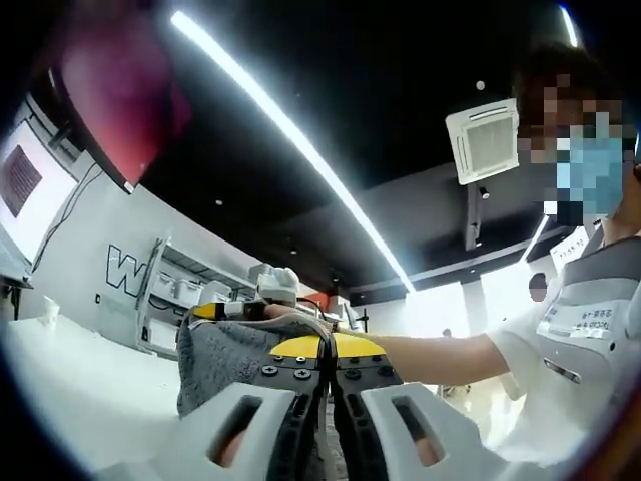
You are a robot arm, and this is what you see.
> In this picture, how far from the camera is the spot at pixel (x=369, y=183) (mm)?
2925 mm.
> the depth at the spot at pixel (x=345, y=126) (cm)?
222.5 cm.
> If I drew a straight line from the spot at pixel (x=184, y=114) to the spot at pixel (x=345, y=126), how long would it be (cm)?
210.7 cm.
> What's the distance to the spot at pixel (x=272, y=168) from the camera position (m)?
2.563 m.
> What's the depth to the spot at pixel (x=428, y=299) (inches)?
206.2 in.
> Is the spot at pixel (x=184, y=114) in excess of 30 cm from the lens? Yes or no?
Yes.
